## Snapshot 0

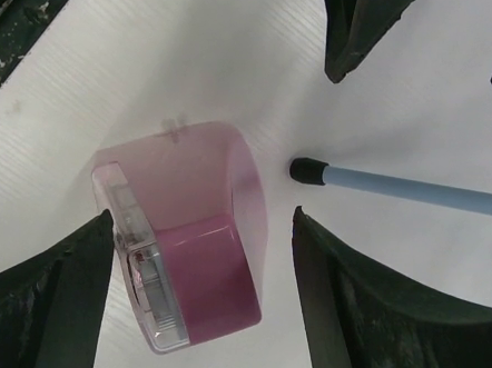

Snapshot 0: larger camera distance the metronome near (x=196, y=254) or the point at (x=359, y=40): the point at (x=359, y=40)
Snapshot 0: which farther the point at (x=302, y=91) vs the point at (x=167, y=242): the point at (x=302, y=91)
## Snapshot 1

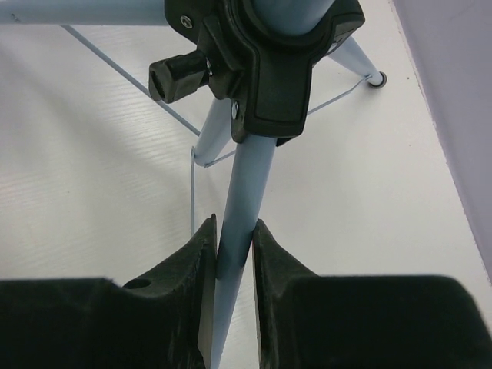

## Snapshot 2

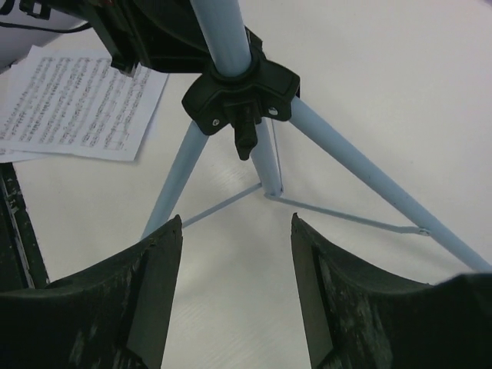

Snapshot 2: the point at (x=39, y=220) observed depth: 42.4 cm
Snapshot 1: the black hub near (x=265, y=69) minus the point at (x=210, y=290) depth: -2.2 cm
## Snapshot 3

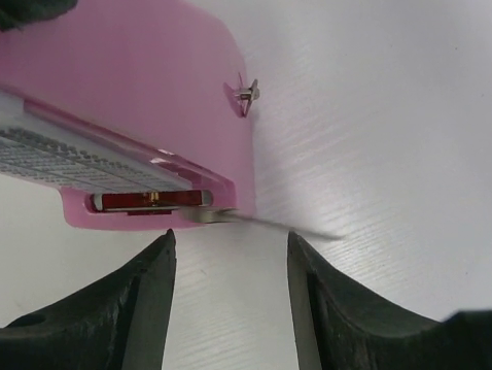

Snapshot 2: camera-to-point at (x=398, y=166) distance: 35.8 cm
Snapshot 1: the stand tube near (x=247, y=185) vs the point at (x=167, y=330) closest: the point at (x=167, y=330)
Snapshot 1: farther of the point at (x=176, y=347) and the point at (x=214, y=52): the point at (x=214, y=52)
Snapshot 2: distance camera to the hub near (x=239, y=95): 15.5 cm
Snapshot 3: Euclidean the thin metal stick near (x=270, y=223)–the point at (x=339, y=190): 4.6 cm
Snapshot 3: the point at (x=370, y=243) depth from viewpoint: 24.3 cm
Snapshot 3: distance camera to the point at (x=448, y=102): 23.7 cm
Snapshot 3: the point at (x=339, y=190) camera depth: 24.3 cm
